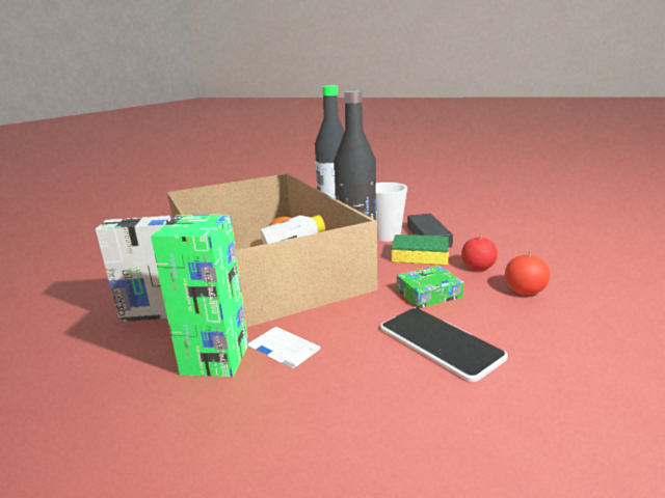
**Tell me which of the phone seen at (445, 343) and point (526, 210) sits nearer to the lens.
Options: the phone seen at (445, 343) | point (526, 210)**
the phone seen at (445, 343)

**need distance the phone seen at (445, 343) to the sponge seen at (420, 249)
Options: 93.2 centimeters | 40.2 centimeters | 61.2 centimeters | 26.4 centimeters**
26.4 centimeters

**Tell me how far into the scene the card seen at (284, 347) sits, measured from the camera.
Options: 103.8 centimeters | 61.7 centimeters**
61.7 centimeters

**Which one's further back, the sponge seen at (420, 249) or the box seen at (429, 286)?
Options: the box | the sponge**
the sponge

**Between point (553, 231) and the card seen at (284, 347), how far is it?
Options: 26.7 centimeters | 41.6 centimeters | 17.2 centimeters | 64.7 centimeters**
64.7 centimeters

**Q: distance between the box seen at (429, 286) and point (216, 176)?
Options: 205.1 centimeters | 103.9 centimeters**
103.9 centimeters

